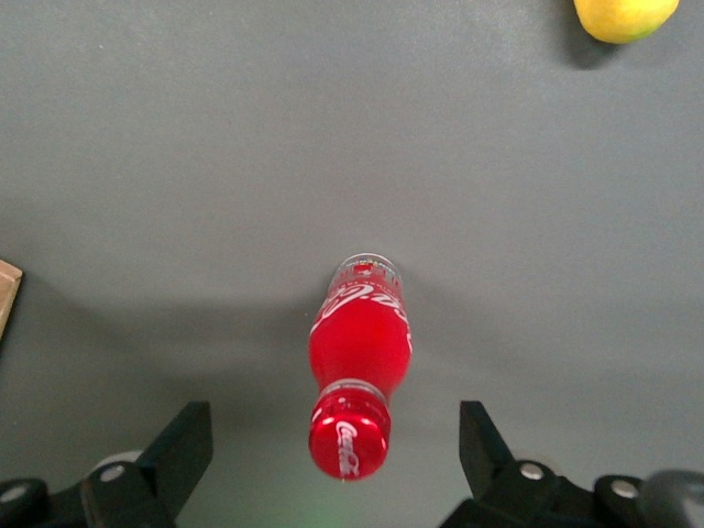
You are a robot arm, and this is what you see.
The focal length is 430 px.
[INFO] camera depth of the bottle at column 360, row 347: 18.2 cm
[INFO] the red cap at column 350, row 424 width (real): 2.7 cm
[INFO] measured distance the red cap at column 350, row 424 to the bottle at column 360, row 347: 4.3 cm
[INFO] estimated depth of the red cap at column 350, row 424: 14.3 cm
